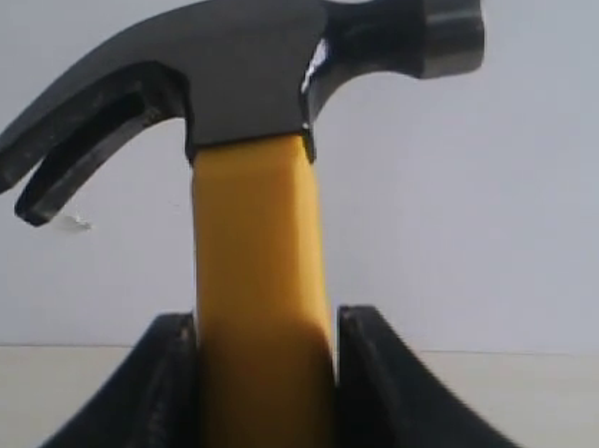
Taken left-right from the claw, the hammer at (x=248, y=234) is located 0.3 centimeters left.
